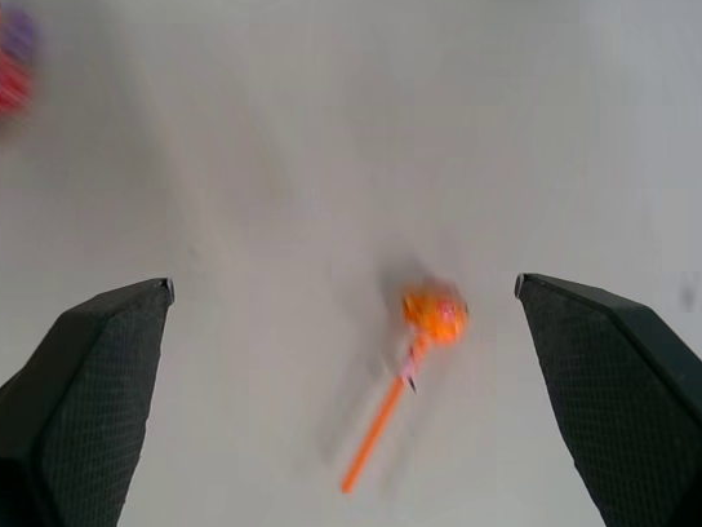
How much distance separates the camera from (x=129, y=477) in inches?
3.09

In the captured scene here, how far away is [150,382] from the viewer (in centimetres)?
9.0

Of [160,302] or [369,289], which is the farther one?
[369,289]

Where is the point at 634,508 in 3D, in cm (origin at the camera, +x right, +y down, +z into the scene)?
(3.8, 3.3, 7.0)

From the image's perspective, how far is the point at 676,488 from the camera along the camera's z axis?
6.4cm

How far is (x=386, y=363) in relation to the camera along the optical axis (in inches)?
7.48

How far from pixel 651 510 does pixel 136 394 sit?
76 millimetres

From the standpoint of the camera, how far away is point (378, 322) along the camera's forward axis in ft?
0.64

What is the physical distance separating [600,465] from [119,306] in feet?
0.25

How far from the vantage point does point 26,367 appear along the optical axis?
0.06 m

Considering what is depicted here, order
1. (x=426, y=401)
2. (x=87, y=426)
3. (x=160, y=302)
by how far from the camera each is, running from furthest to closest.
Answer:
(x=426, y=401), (x=160, y=302), (x=87, y=426)

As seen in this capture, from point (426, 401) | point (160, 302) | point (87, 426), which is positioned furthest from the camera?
point (426, 401)

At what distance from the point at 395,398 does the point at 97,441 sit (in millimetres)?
131

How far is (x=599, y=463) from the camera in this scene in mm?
77

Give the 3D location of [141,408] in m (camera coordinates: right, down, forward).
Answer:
(-0.036, 0.025, 0.084)

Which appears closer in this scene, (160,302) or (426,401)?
(160,302)

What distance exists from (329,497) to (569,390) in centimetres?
11.1

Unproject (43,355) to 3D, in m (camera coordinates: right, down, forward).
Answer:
(-0.041, 0.012, 0.065)

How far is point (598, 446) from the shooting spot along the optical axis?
78mm

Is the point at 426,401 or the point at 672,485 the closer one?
the point at 672,485

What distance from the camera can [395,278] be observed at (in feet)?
0.65
